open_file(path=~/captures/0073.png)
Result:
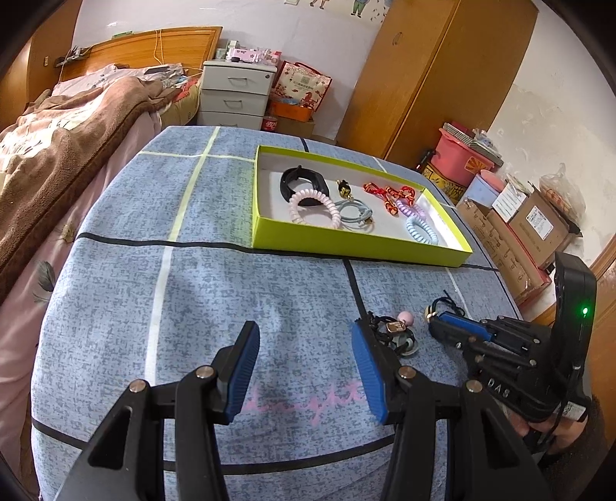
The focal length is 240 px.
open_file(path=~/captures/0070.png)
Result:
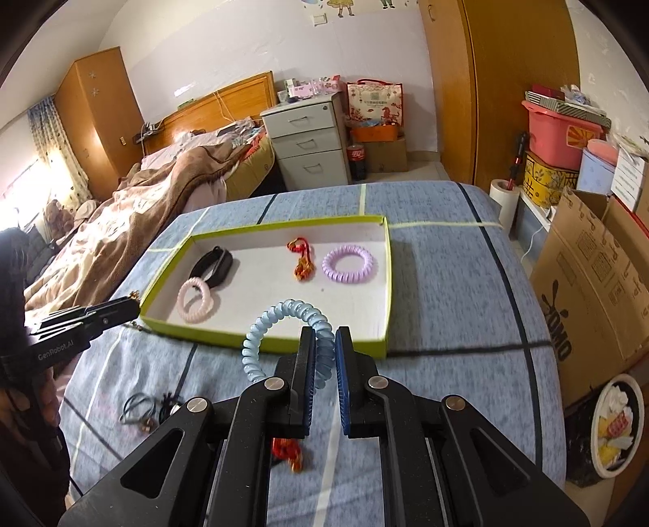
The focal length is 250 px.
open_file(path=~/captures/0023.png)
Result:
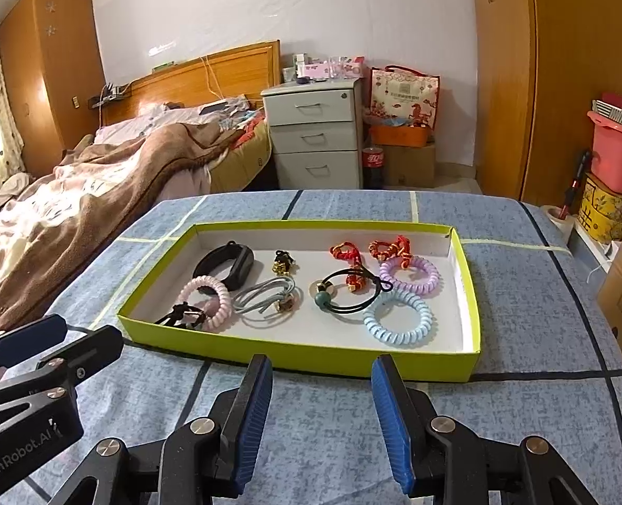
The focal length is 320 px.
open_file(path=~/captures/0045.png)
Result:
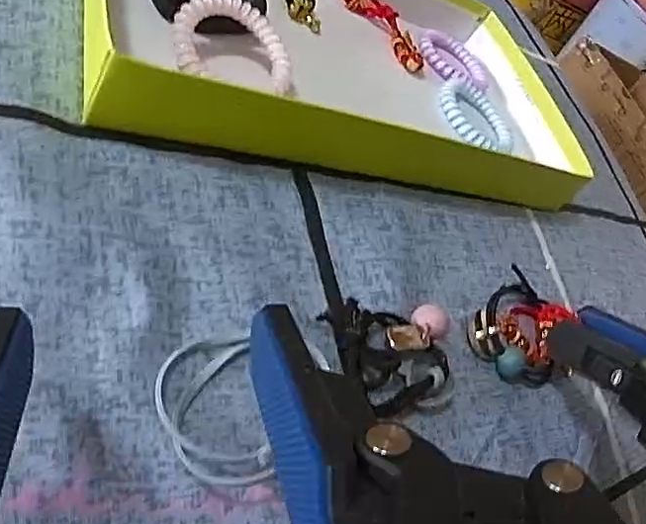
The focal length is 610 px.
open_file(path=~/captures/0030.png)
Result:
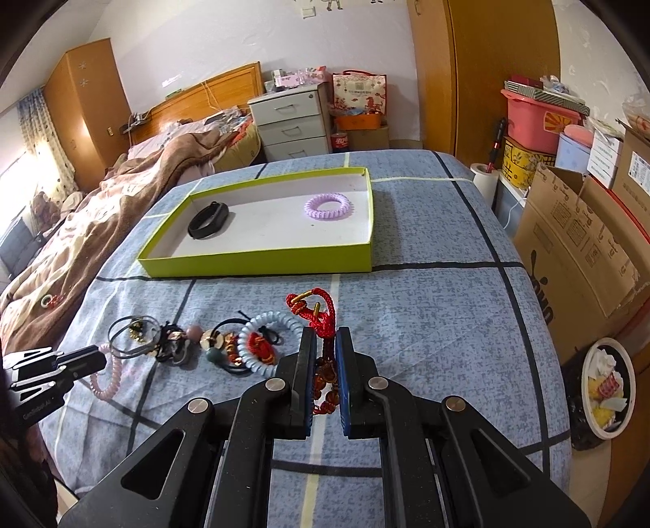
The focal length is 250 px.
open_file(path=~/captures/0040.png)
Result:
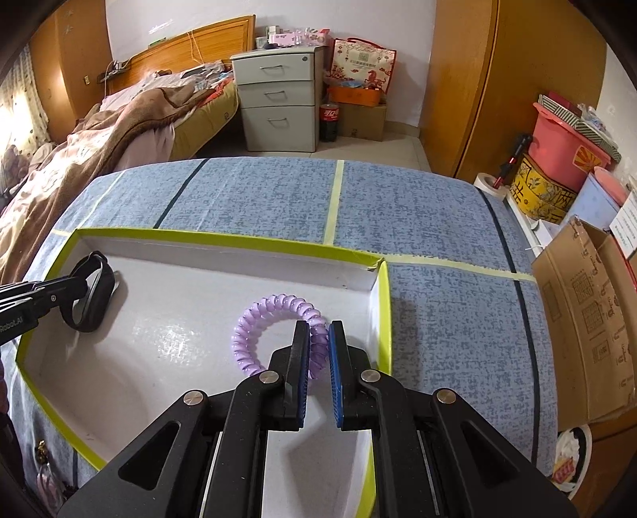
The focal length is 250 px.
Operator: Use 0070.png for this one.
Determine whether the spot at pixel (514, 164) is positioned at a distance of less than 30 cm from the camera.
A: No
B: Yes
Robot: A
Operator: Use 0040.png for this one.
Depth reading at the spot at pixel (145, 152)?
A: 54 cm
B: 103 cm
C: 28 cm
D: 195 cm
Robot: A
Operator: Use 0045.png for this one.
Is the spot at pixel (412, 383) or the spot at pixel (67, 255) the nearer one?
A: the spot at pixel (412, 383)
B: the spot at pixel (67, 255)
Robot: B
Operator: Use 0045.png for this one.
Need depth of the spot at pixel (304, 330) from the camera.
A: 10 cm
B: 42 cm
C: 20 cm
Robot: C
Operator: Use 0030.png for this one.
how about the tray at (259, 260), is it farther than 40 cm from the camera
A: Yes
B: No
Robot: B
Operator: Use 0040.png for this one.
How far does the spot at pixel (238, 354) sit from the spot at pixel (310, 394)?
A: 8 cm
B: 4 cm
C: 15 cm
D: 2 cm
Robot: B
